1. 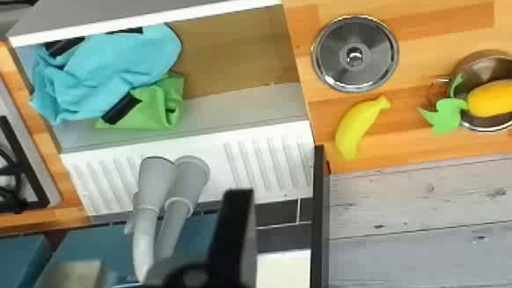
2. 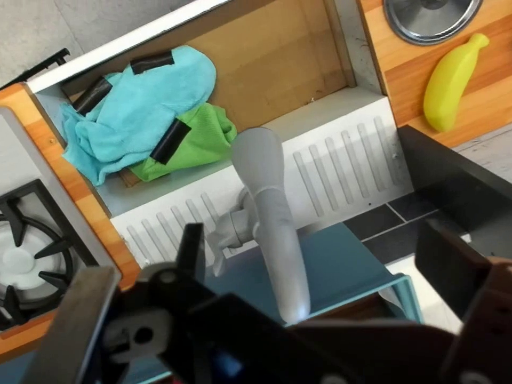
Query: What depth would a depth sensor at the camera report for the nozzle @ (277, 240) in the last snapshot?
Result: 20.7 cm
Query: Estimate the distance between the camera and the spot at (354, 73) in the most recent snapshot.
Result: 47.3 cm
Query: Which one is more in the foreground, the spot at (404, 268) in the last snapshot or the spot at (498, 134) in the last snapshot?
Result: the spot at (404, 268) in the last snapshot
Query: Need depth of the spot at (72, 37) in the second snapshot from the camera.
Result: 87.1 cm
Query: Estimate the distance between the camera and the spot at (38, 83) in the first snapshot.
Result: 81.2 cm
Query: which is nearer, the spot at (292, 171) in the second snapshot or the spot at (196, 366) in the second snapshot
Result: the spot at (196, 366) in the second snapshot
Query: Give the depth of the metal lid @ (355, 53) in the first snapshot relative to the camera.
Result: 70.9 cm
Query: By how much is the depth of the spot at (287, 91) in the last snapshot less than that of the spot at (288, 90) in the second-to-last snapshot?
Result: 35.2 cm
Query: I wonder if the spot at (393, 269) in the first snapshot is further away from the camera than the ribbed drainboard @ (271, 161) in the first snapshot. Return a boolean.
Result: false
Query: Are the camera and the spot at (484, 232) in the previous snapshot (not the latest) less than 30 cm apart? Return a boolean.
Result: false
